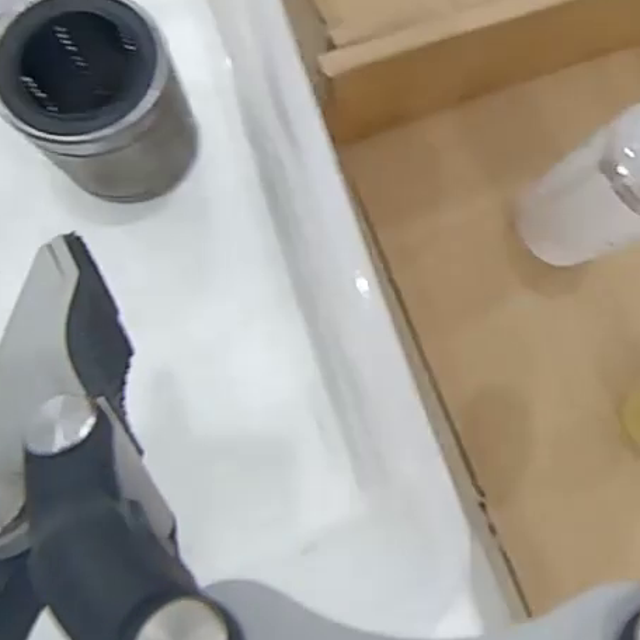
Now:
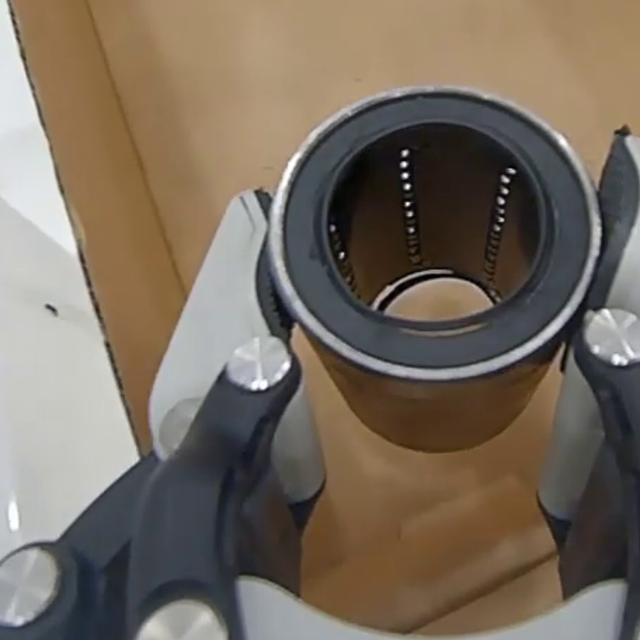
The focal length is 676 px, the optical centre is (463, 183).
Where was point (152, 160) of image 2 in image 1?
out of view
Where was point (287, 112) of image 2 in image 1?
out of view
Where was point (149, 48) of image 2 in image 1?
out of view
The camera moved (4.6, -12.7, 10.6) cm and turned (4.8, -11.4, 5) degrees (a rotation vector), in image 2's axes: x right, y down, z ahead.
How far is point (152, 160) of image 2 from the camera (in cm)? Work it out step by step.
Same point in image 1: out of view, so can't triangulate
Depth ≈ 23.5 cm
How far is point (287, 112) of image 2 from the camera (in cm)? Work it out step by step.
Same point in image 1: out of view, so can't triangulate
Depth ≈ 24.2 cm
